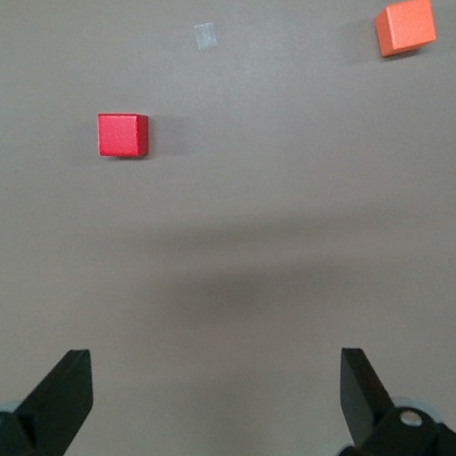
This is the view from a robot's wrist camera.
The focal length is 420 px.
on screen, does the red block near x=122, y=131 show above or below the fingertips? above
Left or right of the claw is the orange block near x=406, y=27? right
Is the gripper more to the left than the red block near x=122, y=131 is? no
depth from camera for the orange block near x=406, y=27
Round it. 47 cm
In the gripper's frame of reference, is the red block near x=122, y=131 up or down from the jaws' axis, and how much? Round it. 11 cm up
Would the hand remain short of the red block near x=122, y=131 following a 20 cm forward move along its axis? yes
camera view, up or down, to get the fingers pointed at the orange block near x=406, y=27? up
